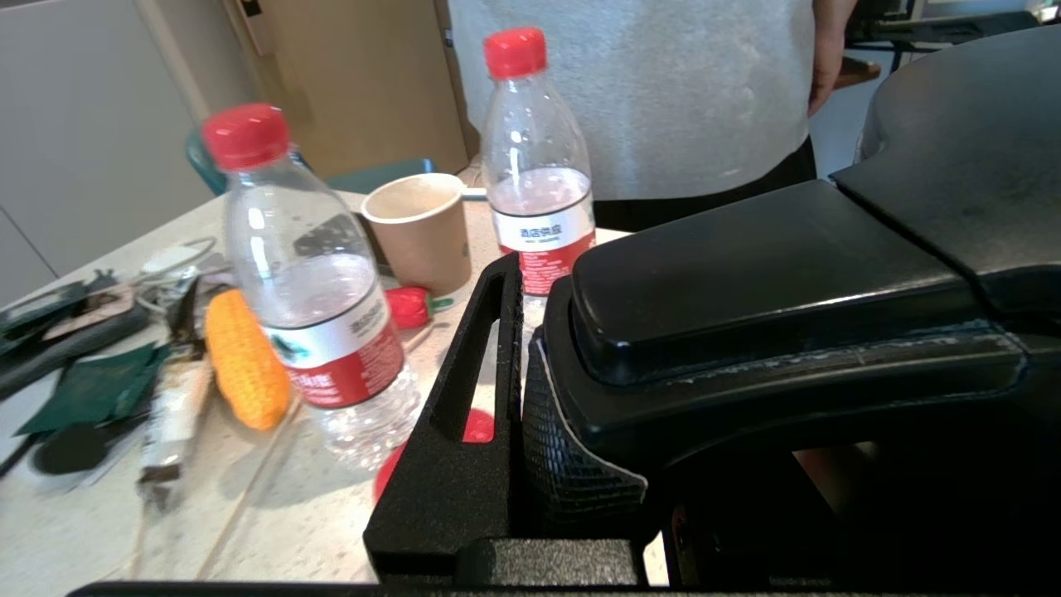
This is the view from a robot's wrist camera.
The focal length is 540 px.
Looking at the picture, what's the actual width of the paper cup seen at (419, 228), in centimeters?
7.3
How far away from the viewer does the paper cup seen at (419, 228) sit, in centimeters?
39.6
